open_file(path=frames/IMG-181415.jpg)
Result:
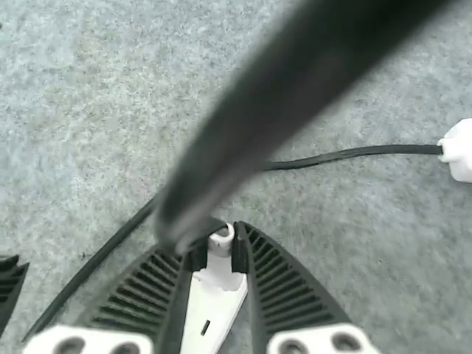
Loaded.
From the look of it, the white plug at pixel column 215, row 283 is 0.13 metres from the camera.
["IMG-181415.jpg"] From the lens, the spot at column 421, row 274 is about 0.16 metres away.
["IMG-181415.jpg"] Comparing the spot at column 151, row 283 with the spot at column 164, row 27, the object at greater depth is the spot at column 164, row 27.
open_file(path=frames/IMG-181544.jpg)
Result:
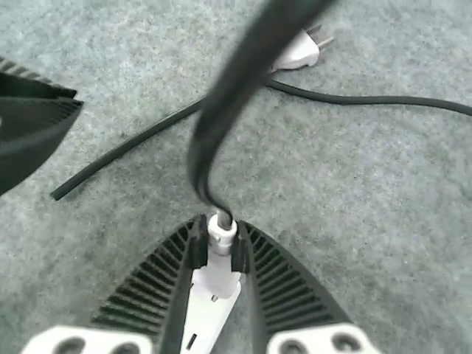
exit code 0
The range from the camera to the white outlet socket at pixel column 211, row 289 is 0.14 metres.
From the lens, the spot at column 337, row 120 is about 0.19 metres away.
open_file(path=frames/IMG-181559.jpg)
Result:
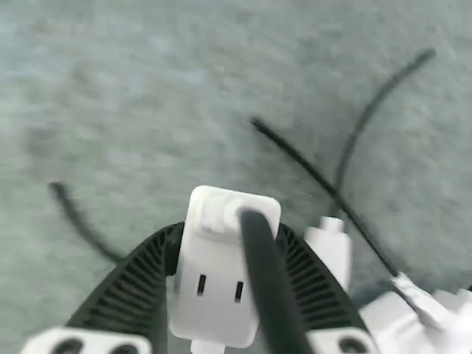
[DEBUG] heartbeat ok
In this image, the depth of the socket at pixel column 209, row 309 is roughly 0.11 metres.
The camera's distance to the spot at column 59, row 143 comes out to 0.18 metres.
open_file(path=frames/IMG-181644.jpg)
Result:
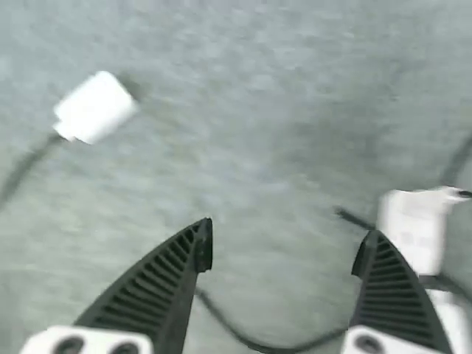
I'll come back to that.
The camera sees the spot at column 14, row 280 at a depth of 0.25 metres.
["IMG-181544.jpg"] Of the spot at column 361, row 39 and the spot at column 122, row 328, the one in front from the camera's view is the spot at column 122, row 328.
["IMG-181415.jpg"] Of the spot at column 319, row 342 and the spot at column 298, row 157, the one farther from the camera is the spot at column 298, row 157.
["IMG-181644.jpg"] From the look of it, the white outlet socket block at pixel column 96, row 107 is 0.25 metres from the camera.
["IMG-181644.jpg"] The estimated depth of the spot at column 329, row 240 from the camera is 0.24 metres.
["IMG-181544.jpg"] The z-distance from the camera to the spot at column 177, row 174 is 0.18 metres.
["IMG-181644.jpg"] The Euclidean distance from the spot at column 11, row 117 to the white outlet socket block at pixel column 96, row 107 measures 0.09 metres.
